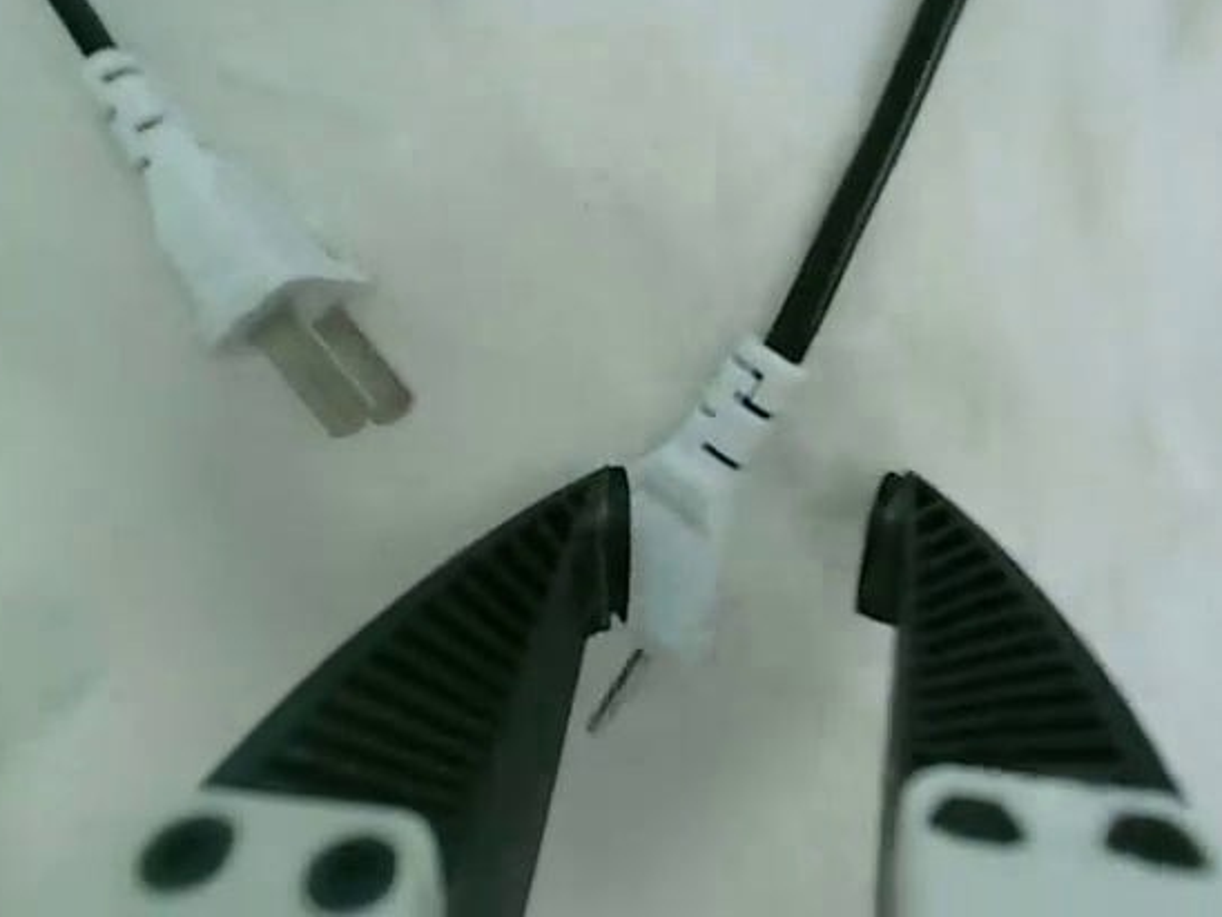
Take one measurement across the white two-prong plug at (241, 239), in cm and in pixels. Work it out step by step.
Actual span ≈ 1.5 cm
Edge pixels: (190, 293), (277, 203)
Span in the image = √((277 - 190)² + (293 - 203)²) = 125 px
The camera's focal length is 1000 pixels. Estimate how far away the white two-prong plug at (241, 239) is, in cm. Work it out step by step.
Distance = focal length × actual span / span in the image = 1000 × 1.5 / 125 = 12.0 cm
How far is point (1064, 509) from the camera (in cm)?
12.0
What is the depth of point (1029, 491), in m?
0.120
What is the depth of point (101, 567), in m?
0.143
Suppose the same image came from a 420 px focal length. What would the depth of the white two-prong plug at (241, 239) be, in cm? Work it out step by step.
Distance = focal length × actual span / span in the image = 420 × 1.5 / 125 = 5.0 cm
